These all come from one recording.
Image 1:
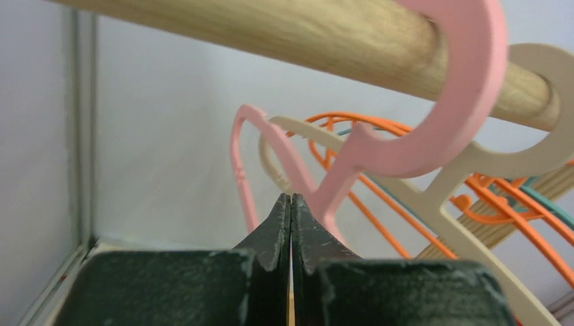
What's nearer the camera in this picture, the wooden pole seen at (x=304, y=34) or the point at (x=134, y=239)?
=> The wooden pole seen at (x=304, y=34) is closer to the camera.
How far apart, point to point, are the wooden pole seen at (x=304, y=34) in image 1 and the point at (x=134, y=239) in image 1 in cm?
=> The distance is about 66.3 centimetres.
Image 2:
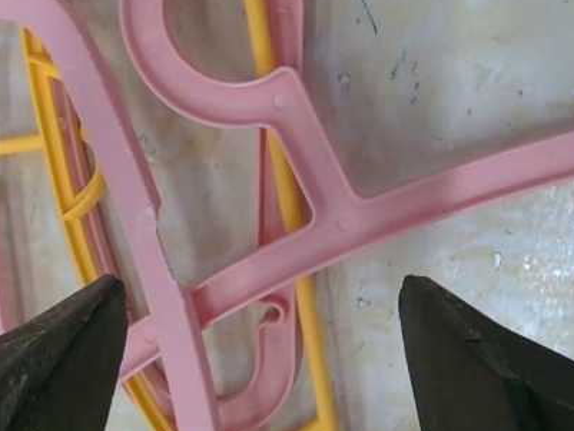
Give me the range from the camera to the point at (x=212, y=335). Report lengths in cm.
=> Depth: 25.3 centimetres.
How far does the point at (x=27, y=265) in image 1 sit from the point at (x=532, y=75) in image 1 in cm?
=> It's about 63.9 centimetres.
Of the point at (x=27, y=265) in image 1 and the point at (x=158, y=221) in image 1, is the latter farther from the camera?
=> yes
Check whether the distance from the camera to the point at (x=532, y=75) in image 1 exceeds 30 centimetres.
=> no
